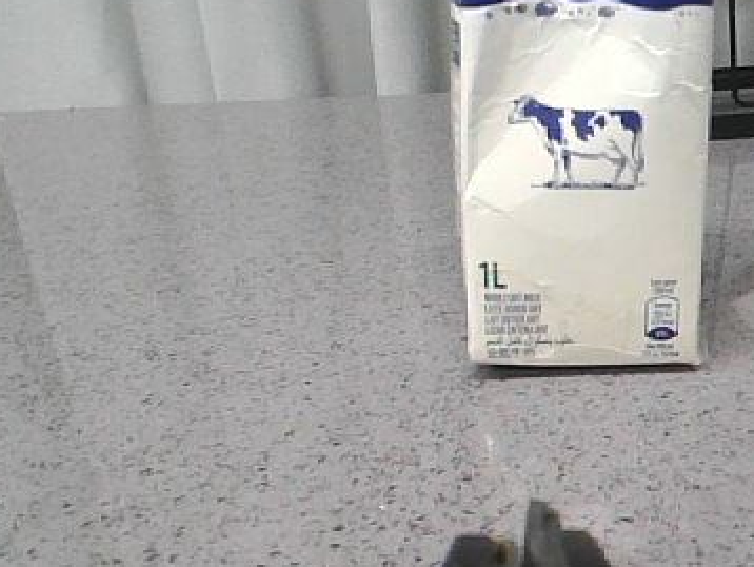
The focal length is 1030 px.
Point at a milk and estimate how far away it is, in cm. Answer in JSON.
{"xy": [582, 3], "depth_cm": 28.2}
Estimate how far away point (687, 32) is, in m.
0.280
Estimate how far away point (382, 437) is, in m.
0.304
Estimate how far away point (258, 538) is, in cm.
26.2
